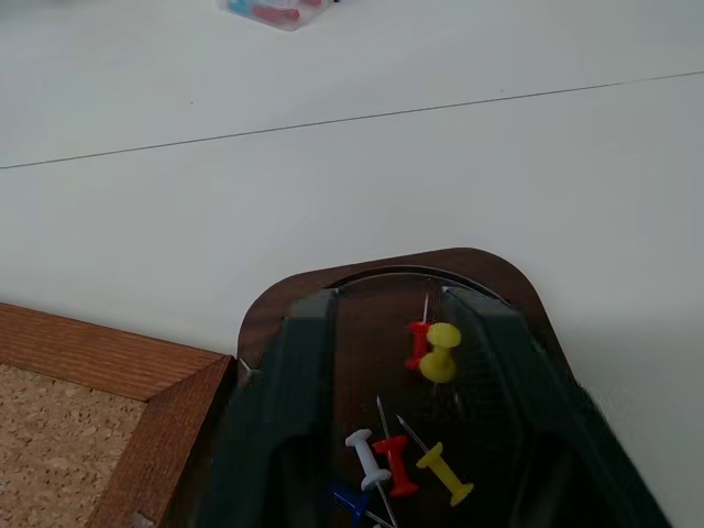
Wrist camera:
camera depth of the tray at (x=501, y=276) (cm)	14.2
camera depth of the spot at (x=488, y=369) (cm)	7.0
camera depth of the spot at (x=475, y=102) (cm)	20.7
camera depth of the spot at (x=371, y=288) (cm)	14.1
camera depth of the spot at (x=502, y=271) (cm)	14.3
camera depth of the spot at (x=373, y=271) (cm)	14.5
